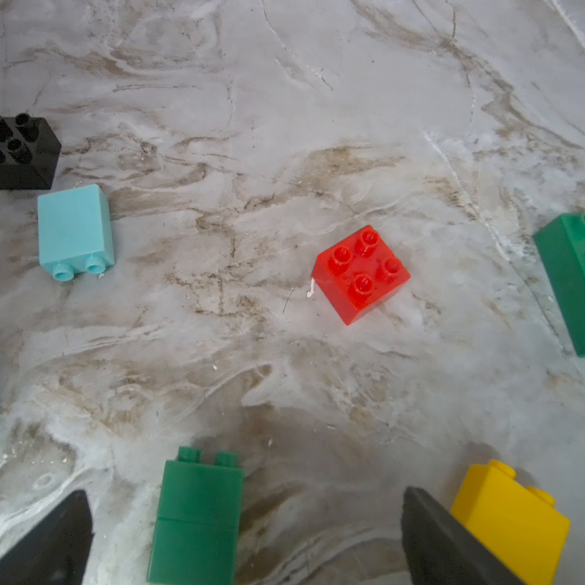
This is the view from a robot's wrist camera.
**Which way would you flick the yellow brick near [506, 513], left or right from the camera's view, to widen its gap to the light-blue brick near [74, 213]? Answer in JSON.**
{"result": "right"}

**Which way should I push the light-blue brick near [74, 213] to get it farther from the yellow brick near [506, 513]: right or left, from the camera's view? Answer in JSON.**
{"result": "left"}

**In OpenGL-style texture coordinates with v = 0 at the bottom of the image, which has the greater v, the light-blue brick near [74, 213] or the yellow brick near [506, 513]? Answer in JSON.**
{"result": "the light-blue brick"}

